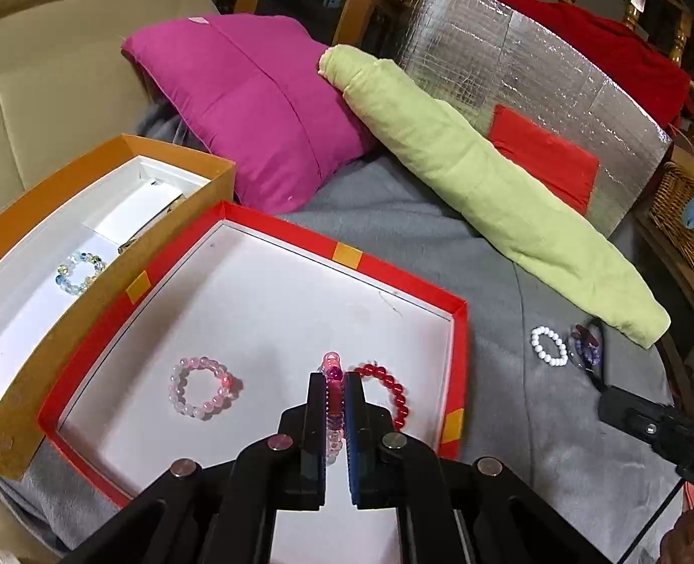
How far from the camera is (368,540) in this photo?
14.5 cm

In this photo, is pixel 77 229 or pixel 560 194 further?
pixel 560 194

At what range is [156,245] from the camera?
217 millimetres

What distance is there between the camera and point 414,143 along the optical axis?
0.397 meters

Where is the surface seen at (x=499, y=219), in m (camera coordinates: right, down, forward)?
(0.231, -0.097, 0.423)

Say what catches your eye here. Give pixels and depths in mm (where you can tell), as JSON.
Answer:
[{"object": "rolled green blanket", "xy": [481, 183], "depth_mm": 408}, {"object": "pale blue-green bead bracelet", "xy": [79, 271]}, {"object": "pale pink bead bracelet", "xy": [201, 389]}, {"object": "magenta cushion", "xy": [249, 102], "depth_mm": 317}, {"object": "red tray", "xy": [456, 359], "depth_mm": 244}, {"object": "dark red bead bracelet", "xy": [393, 394]}]

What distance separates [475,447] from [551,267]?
0.380 m

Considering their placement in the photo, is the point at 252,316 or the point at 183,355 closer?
the point at 183,355

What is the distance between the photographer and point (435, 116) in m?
0.384

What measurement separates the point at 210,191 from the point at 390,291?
20.0 cm

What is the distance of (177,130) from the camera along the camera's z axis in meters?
0.359

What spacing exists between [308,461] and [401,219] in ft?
1.225

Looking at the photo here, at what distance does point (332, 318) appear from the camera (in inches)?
10.13

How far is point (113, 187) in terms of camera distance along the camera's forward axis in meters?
0.269

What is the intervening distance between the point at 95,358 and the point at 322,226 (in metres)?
0.263

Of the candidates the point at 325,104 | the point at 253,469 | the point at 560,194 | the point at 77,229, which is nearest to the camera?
the point at 253,469

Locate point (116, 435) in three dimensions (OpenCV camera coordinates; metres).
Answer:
(-0.153, 0.100, 0.145)

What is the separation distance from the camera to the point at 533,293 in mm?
412
